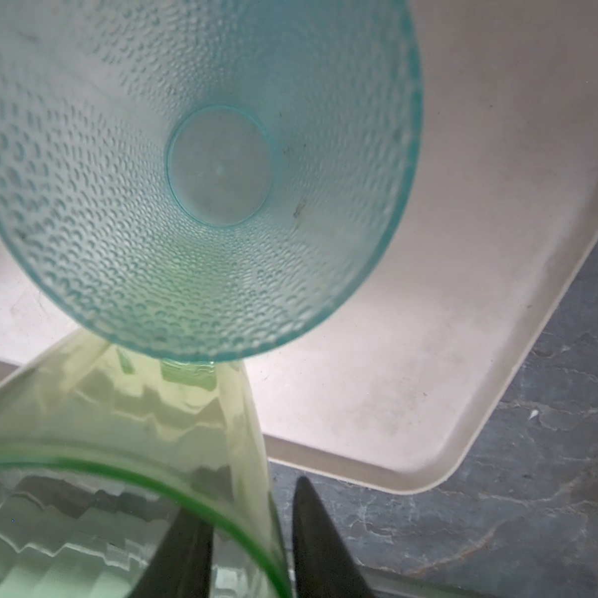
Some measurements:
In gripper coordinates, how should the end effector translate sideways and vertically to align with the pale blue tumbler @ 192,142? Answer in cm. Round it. left: 3 cm, up: 8 cm
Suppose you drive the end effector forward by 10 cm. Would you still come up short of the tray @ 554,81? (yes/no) yes
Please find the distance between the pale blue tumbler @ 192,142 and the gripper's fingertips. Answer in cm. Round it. about 14 cm
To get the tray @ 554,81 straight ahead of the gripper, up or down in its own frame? up
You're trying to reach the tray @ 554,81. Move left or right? right
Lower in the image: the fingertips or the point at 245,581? the point at 245,581
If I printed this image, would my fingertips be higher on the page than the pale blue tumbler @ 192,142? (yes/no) no
